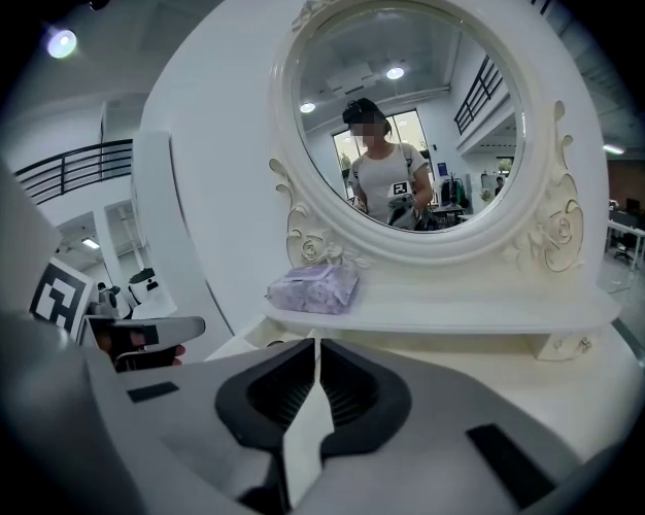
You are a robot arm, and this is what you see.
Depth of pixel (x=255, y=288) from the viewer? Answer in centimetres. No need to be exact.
~60 cm

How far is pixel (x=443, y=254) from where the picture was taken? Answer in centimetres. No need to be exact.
~22 cm

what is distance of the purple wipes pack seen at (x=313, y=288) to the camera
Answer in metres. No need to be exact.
~0.25 m

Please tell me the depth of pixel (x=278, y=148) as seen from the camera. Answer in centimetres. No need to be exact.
~30 cm

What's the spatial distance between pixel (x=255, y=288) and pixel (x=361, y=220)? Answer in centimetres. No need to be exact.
~51 cm

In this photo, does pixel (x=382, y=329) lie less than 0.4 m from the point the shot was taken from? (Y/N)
Y

